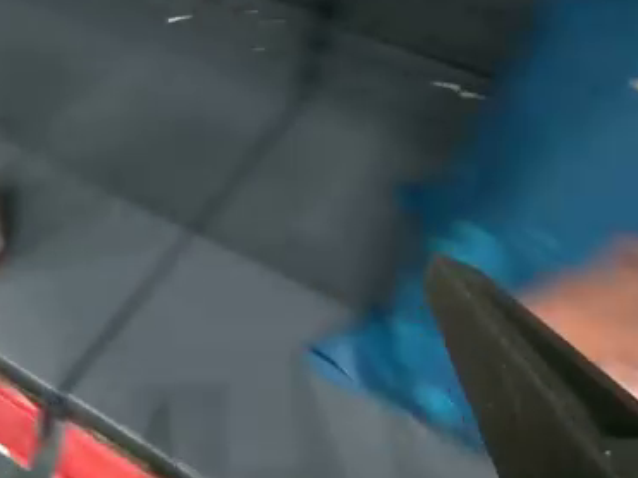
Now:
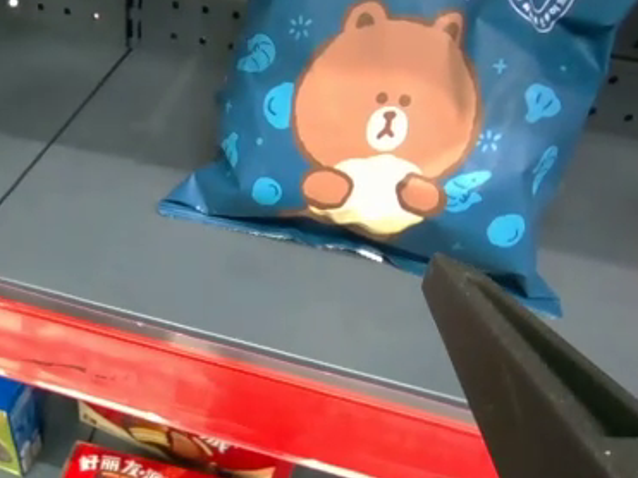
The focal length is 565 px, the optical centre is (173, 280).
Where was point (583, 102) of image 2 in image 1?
out of view
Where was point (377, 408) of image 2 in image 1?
out of view
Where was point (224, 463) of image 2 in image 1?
out of view
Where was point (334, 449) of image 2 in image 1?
out of view
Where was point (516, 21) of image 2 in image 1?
out of view
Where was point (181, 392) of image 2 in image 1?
out of view
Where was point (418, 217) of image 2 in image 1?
out of view
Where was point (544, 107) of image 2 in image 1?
out of view
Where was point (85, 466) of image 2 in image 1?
out of view
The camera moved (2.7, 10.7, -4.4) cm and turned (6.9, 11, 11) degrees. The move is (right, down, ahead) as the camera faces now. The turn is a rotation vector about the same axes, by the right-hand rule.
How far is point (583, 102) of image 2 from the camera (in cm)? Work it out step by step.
Same point in image 1: out of view, so can't triangulate
Depth ≈ 27.1 cm
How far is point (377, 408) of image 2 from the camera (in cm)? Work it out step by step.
Same point in image 1: out of view, so can't triangulate
Depth ≈ 25.4 cm
